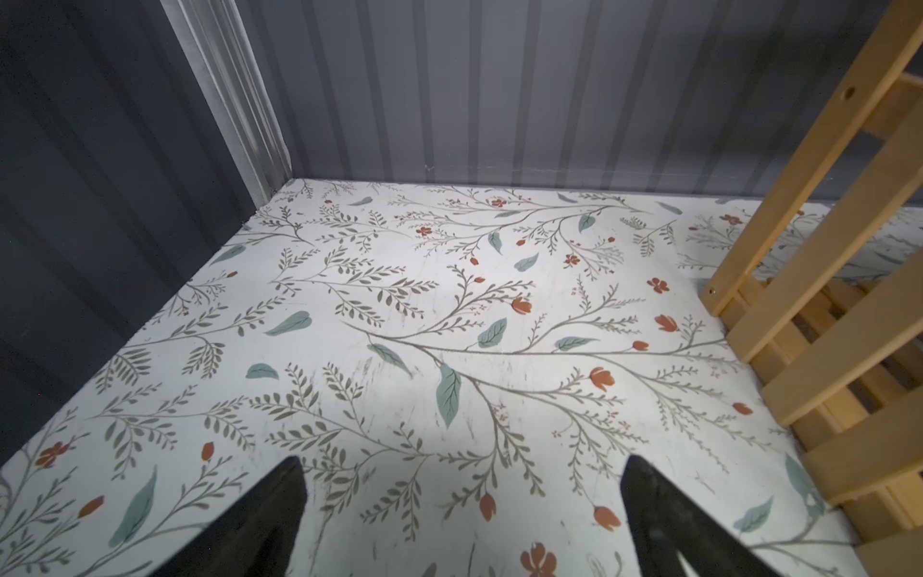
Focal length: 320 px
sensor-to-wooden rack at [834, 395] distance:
6.6 in
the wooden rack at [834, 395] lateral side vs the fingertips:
right
